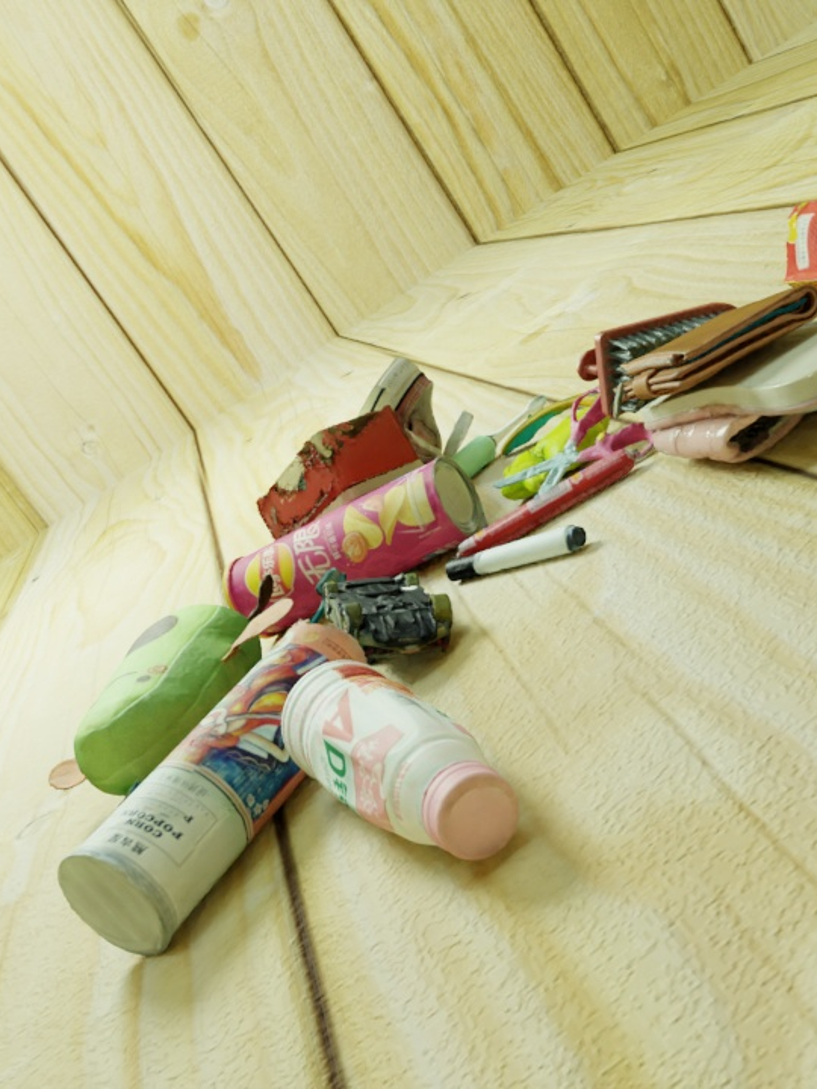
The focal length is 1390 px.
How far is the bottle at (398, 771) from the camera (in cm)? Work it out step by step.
Opposite edges: (291, 687), (509, 841)
True size across the line of sight ≈ 13.2 cm
Size in pixels = sqrt((509 - 291)^2 + (841 - 687)^2) = 267 px
Depth = focal length * true size / size in pixels = 1390 * 13.2 / 267 = 68.7 cm
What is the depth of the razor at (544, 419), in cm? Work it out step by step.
Opposite edges: (507, 455), (593, 388)
True size across the line of sight ≈ 9.3 cm
Size in pixels = sqrt((593 - 507)^2 + (455 - 388)^2) = 109 px
Depth = focal length * true size / size in pixels = 1390 * 9.3 / 109 = 118.6 cm
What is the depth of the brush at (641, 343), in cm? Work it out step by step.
Opposite edges: (723, 302), (614, 418)
True size across the line of sight ≈ 11.9 cm
Size in pixels = sqrt((723 - 614)^2 + (418 - 302)^2) = 159 px
Depth = focal length * true size / size in pixels = 1390 * 11.9 / 159 = 104.0 cm
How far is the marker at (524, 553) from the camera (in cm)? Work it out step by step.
Opposite edges: (446, 573), (587, 534)
True size across the line of sight ≈ 9.9 cm
Size in pixels = sqrt((587 - 446)^2 + (573 - 534)^2) = 146 px
Depth = focal length * true size / size in pixels = 1390 * 9.9 / 146 = 94.3 cm
